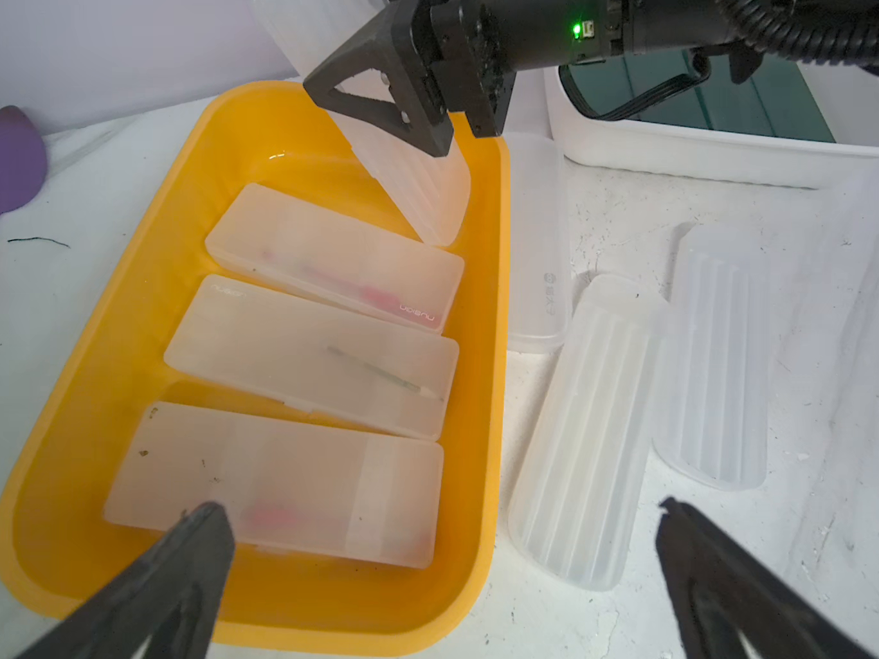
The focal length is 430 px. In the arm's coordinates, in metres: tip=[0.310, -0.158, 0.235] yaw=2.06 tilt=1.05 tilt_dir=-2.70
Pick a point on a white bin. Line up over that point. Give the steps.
White bin: at (713, 153)
Going straight down, the gripper lands at: (427, 561)
Offset right in the picture ≈ 0.260 m
Offset up in the picture ≈ 0.308 m
Picture right, in the arm's axes = (cos(yaw), sin(yaw)) = (cos(2.06), sin(2.06)) = (-0.470, 0.883)
Picture up, in the arm's axes = (-sin(yaw), cos(yaw)) = (-0.883, -0.470)
Move = offset right × picture right + offset up × picture up = 0.260 × (-0.470, 0.883) + 0.308 × (-0.883, -0.470) = (-0.394, 0.085) m
New position = tip + move = (0.310, -0.158) + (-0.394, 0.085) = (-0.084, -0.073) m
Length of the move = √((-0.394)² + 0.085²) = 0.403 m
Lined up before the move (within 0.02 m)? 0.403 ≥ 0.02, so no
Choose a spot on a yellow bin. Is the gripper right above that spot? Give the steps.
Yellow bin: at (65, 436)
Going straight down, the gripper lands at: (427, 561)
Offset right in the picture ≈ -0.198 m
Offset up in the picture ≈ 0.053 m
Picture right, in the arm's axes = (cos(yaw), sin(yaw)) = (cos(2.06), sin(2.06)) = (-0.470, 0.883)
Picture up, in the arm's axes = (-sin(yaw), cos(yaw)) = (-0.883, -0.470)
Move = offset right × picture right + offset up × picture up = -0.198 × (-0.470, 0.883) + 0.053 × (-0.883, -0.470) = (0.046, -0.200) m
New position = tip + move = (0.310, -0.158) + (0.046, -0.200) = (0.356, -0.358) m
Length of the move = √(0.046² + (-0.200)²) = 0.205 m
Lined up (within 0.02 m)? 0.205 ≥ 0.02, so no
